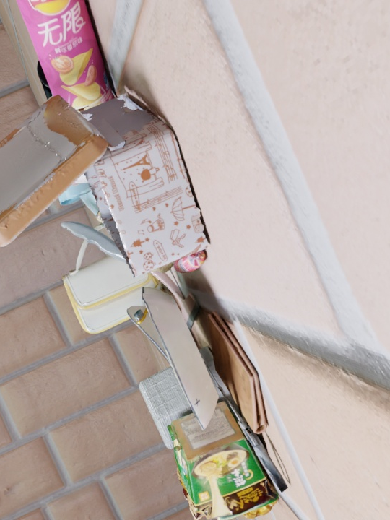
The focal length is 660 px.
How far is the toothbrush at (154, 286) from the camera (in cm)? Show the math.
Edge pixels: (163, 285), (134, 322)
Real span parallel to the image plane ≈ 7.6 cm
Span in the image = √((163 − 134)² + (322 − 285)²) = 47 px
Distance = focal length × real span ÷ span in the image = 660 × 7.6 ÷ 47 = 106.7 cm
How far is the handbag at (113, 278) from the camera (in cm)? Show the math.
Edge pixels: (62, 226), (142, 302)
Real span parallel to the image plane ≈ 19.9 cm
Span in the image = √((142 − 62)² + (302 − 226)²) = 110 px
Distance = focal length × real span ÷ span in the image = 660 × 19.9 ÷ 110 = 119.4 cm
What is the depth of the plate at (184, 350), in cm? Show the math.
Edge pixels: (145, 288), (210, 422)
Real span parallel to the image plane ≈ 17.9 cm
Span in the image = √((210 − 145)² + (422 − 288)²) = 149 px
Distance = focal length × real span ÷ span in the image = 660 × 17.9 ÷ 149 = 79.3 cm
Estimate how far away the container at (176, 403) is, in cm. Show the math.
Edge pixels: (152, 419), (222, 382)
Real span parallel to the image plane ≈ 11.2 cm
Span in the image = √((222 − 152)² + (419 − 382)²) = 79 px
Distance = focal length × real span ÷ span in the image = 660 × 11.2 ÷ 79 = 93.6 cm
